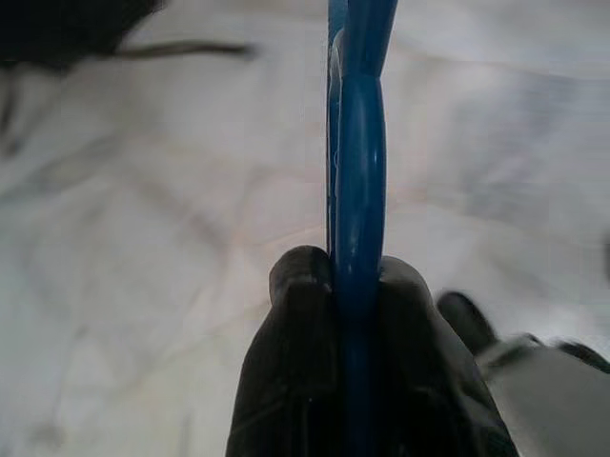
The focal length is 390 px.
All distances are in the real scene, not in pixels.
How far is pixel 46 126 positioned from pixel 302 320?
104.6cm

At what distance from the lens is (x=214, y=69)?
80.6 cm

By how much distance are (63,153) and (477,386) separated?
3.331 feet

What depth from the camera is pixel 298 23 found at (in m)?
0.79

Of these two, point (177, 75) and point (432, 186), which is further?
point (177, 75)

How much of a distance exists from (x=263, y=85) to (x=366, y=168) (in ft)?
2.55

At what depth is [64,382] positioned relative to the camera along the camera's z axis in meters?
0.84

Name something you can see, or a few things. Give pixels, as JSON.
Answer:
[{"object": "blue hanger", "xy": [357, 190]}]

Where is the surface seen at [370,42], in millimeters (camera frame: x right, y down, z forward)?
(11, -34, 70)

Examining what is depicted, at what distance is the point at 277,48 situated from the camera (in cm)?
79.1

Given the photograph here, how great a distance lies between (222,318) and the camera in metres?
0.75

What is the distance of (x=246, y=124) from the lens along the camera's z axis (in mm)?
785

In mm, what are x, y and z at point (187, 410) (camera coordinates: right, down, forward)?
(-237, 357, 758)

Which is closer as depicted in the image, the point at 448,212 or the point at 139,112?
the point at 448,212

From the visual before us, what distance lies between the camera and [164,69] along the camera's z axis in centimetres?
82.6

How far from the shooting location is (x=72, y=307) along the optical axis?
2.773ft

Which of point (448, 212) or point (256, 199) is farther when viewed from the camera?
point (256, 199)

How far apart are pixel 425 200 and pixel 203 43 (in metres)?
0.57
